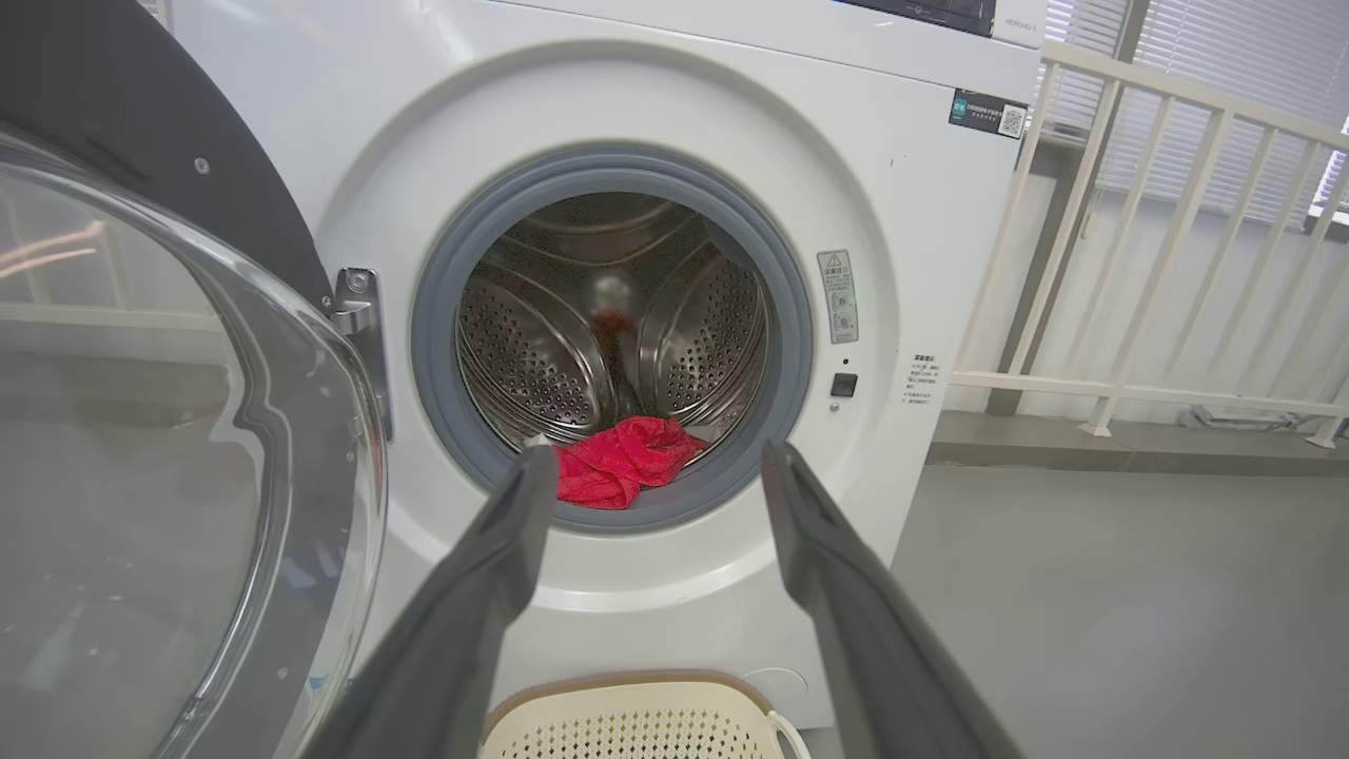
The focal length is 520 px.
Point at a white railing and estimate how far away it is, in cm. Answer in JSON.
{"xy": [1117, 388], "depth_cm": 150.2}
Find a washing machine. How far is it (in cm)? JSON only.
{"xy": [569, 138], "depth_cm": 34.9}
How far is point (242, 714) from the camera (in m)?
0.256
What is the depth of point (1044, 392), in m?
1.597
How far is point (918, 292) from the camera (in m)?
0.406
